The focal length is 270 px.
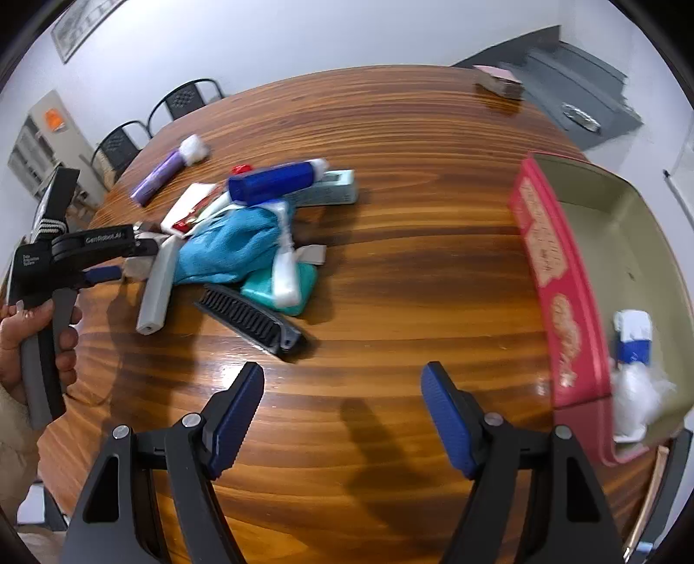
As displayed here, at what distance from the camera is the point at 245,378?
0.328 feet

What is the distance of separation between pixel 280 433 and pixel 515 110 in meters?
0.567

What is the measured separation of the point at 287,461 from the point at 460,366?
0.418ft

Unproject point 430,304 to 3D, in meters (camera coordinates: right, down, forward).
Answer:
(0.062, 0.006, 0.180)

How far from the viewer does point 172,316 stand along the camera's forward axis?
0.698 ft

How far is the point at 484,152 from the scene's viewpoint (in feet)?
0.833

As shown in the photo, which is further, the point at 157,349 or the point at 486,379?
the point at 157,349

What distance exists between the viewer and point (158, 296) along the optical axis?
0.653 ft

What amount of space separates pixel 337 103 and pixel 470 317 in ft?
1.331

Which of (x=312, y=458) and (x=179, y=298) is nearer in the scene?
(x=312, y=458)

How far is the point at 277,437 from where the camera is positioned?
0.505ft

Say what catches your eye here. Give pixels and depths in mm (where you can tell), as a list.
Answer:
- red container [547,269]: 153 mm
- black comb [252,317]: 182 mm
- small box [499,85]

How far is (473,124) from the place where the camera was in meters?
0.288

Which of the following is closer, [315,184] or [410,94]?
[315,184]

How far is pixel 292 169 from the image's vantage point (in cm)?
18.4

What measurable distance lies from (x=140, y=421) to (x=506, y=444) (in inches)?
10.40

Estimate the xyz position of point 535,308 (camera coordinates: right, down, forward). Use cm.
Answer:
(14.7, 0.9, 16.3)

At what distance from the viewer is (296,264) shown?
0.602ft
